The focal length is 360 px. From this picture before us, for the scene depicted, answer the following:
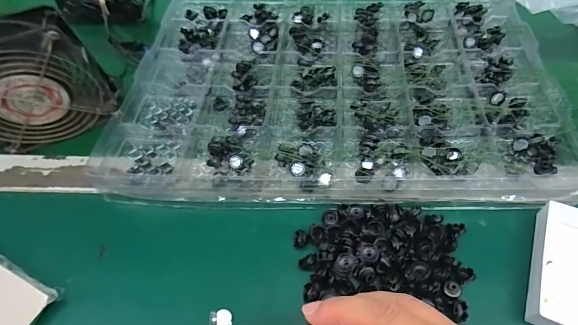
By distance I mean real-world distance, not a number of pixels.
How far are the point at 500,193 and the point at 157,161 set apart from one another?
319 mm

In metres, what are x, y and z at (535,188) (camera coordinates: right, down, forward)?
(0.218, 0.023, 0.288)

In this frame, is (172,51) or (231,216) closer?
(231,216)

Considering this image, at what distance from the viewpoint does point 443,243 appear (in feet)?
0.948

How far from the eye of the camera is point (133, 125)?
1.243 feet

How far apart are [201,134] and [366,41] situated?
22.2cm

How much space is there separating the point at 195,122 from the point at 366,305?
0.901 ft

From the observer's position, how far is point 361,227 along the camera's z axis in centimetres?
29.7

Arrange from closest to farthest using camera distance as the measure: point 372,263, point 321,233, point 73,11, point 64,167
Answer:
point 372,263 < point 321,233 < point 64,167 < point 73,11

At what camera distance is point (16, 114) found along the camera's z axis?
38.7 centimetres

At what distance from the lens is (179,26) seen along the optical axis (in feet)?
1.571

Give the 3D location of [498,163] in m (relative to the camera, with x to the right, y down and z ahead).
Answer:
(0.194, 0.000, 0.305)

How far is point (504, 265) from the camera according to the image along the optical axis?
0.271 metres

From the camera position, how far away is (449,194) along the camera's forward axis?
31.1cm

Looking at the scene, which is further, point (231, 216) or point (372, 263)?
point (231, 216)

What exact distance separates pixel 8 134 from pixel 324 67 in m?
0.331

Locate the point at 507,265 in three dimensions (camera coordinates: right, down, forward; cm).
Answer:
(18.0, 8.5, 27.1)

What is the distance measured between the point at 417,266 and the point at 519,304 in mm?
82

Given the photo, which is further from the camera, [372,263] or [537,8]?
[537,8]

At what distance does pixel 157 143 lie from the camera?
14.58 inches

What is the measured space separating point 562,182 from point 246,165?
0.922 ft

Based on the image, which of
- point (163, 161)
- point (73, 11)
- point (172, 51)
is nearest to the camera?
point (163, 161)

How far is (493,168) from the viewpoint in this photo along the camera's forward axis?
12.01 inches
